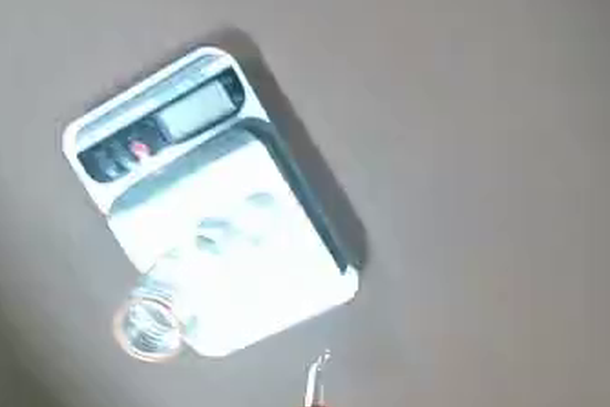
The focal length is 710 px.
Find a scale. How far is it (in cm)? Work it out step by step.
Position in the image: (194, 179)
Edges: (134, 86), (258, 340)
Size in pixels = sqrt((258 - 134)^2 + (340 - 86)^2) = 283 px
True size: about 20.5 cm
Distance = focal length * true size / size in pixels = 710 * 20.5 / 283 = 51.4 cm
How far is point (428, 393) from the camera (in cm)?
55.9
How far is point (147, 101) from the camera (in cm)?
48.9
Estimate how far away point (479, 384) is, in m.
0.550
